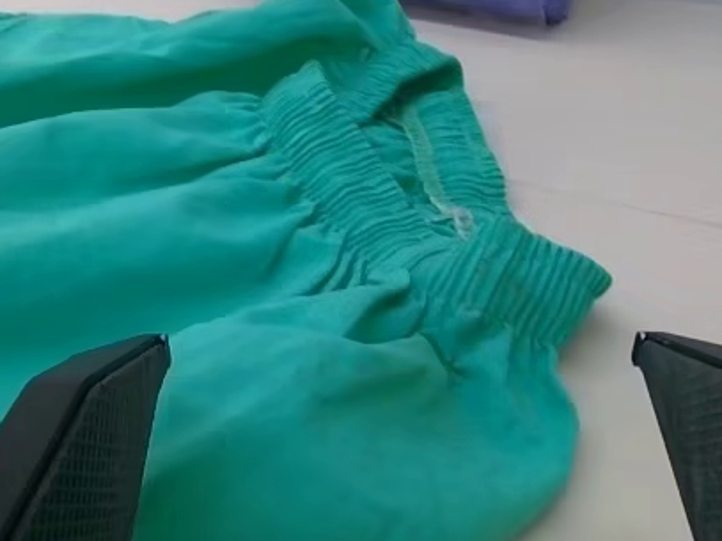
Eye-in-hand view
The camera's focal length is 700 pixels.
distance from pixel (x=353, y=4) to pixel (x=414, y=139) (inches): 3
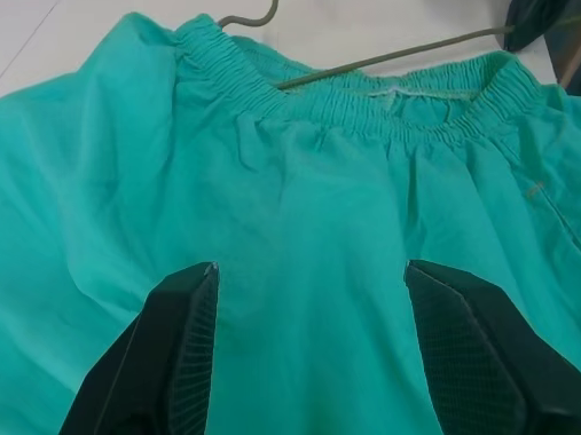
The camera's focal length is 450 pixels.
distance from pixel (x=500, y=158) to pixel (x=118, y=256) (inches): 7
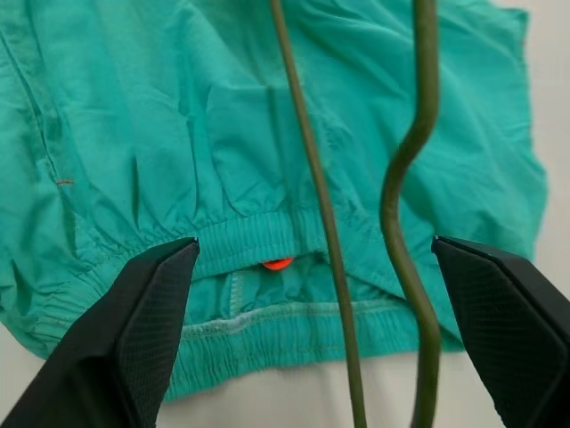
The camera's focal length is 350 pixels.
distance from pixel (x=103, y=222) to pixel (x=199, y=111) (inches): 3
